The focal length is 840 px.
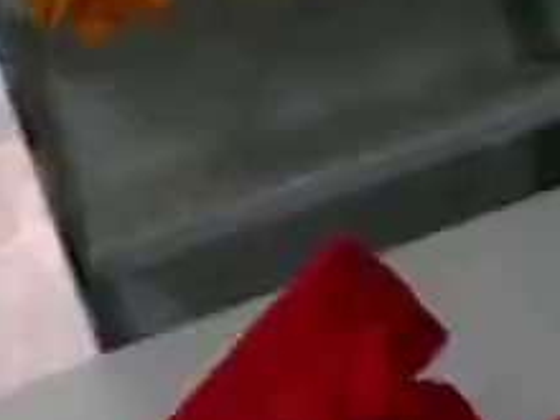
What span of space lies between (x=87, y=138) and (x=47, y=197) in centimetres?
47.0

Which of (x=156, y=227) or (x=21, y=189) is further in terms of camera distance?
(x=21, y=189)

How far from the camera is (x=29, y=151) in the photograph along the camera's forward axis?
3.345 ft

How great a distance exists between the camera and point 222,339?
1.977 ft

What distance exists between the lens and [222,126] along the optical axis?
1541 millimetres

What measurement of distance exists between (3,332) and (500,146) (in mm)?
1056

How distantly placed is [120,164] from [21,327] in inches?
17.59

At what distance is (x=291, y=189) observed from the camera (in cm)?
119.3

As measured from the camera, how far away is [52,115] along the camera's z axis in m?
1.459

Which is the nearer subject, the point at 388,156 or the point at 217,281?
the point at 388,156

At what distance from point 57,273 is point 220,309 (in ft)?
1.192

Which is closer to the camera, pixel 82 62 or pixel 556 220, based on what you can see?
pixel 556 220

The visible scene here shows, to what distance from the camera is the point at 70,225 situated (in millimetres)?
1053

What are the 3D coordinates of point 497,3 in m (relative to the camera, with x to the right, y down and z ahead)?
(0.419, -0.396, 1.634)

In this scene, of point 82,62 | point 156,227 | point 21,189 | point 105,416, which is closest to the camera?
point 105,416

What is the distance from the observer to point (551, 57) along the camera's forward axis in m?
1.587

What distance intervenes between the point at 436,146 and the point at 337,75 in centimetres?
39.8

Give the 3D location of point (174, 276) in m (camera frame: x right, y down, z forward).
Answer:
(-0.194, 0.122, 1.538)

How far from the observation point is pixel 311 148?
1358mm

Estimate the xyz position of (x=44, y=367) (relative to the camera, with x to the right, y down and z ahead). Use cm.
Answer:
(-48.8, 32.8, 172.9)

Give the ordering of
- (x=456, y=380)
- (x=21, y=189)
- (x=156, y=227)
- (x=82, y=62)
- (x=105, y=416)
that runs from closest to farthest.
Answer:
(x=456, y=380) → (x=105, y=416) → (x=156, y=227) → (x=82, y=62) → (x=21, y=189)

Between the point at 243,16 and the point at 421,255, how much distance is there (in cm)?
94.9

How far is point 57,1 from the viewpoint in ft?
3.541
